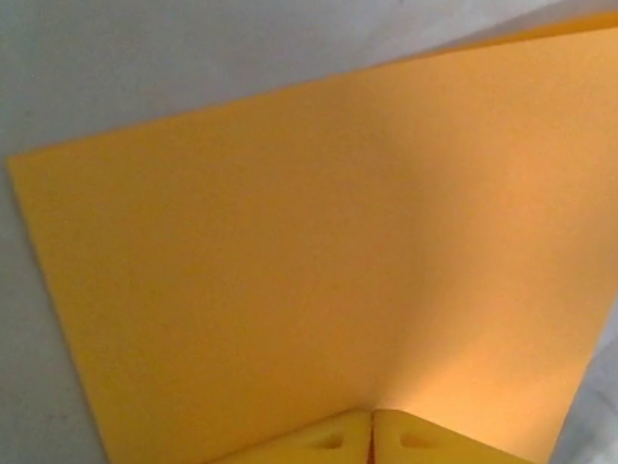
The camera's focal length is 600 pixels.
What's the depth of the sheet at (x=361, y=217) in this frame in cm? 6.8
What's the depth of the surface at (x=480, y=109) in this frame in cm? 7.0
What's the depth of the surface at (x=287, y=196) in this frame in cm? 6.0
What's the depth of the surface at (x=285, y=127) in this frame in cm? 5.6
What's the depth of the surface at (x=425, y=232) in this frame in cm? 7.6
What's the depth of the surface at (x=443, y=350) in this frame in cm? 9.4
